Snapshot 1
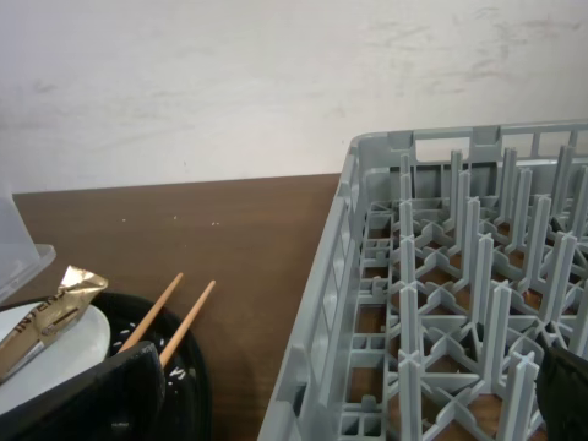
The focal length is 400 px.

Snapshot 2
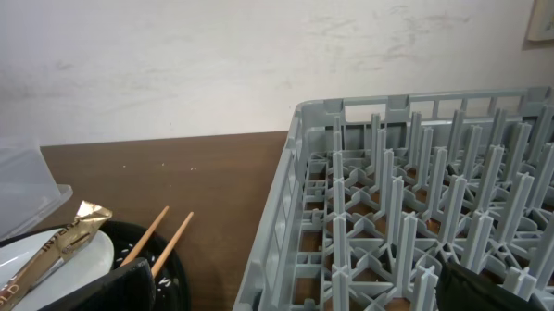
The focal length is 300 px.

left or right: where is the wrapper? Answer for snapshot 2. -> Left.
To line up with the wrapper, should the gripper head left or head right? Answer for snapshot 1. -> Left.
